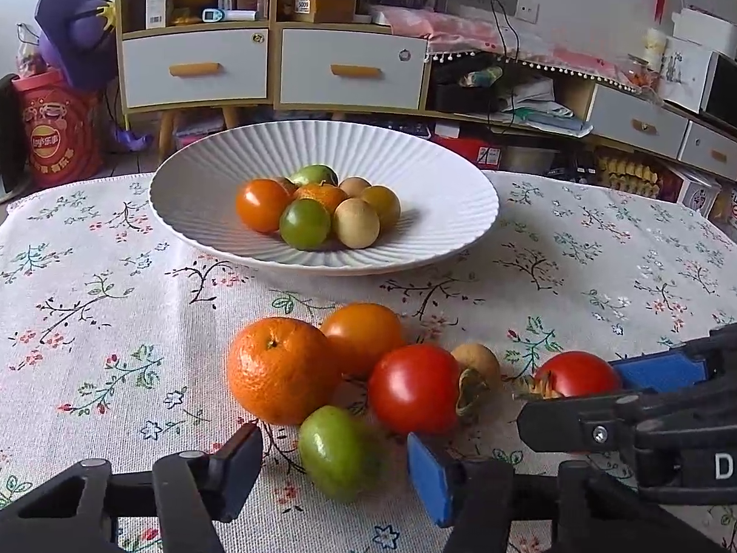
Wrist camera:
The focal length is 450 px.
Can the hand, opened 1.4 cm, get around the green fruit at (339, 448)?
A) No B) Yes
A) No

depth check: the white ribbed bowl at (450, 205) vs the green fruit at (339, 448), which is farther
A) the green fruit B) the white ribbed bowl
B) the white ribbed bowl

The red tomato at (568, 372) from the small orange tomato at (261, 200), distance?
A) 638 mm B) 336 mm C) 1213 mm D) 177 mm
D) 177 mm

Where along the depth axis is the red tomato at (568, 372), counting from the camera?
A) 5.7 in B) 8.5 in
A) 5.7 in

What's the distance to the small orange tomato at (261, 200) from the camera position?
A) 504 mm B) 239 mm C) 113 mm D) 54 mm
B) 239 mm

